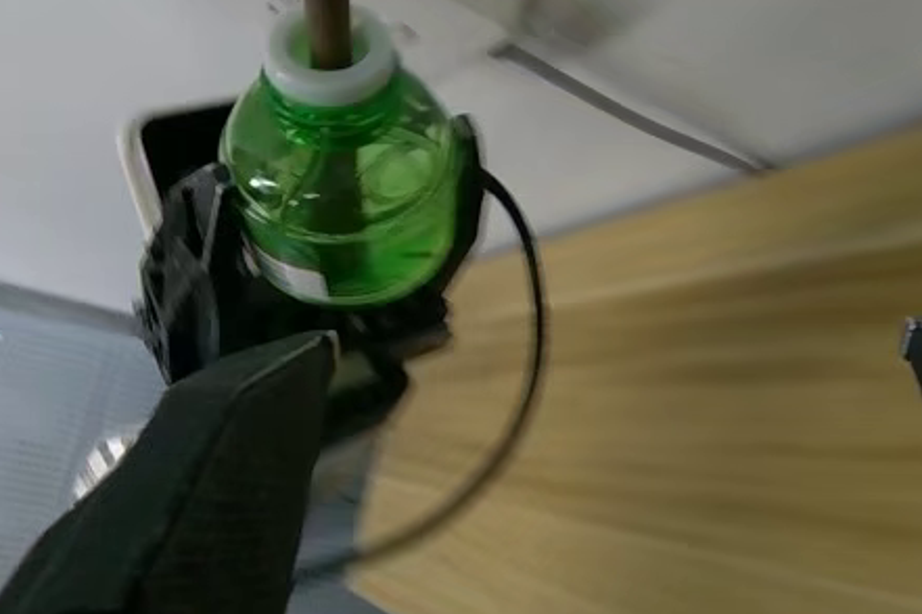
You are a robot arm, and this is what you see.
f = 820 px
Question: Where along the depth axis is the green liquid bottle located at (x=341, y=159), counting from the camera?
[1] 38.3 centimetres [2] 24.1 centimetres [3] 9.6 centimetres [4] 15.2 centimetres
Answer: 4

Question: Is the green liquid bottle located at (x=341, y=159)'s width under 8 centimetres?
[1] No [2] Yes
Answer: 2

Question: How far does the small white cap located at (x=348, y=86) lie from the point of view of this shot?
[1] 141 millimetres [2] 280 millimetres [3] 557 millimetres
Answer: 1

